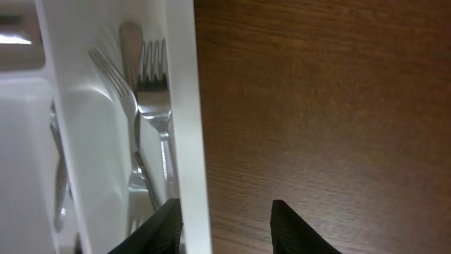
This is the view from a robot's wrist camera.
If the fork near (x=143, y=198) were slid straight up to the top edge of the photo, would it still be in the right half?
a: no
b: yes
a
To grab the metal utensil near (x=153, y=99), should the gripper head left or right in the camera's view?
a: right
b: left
b
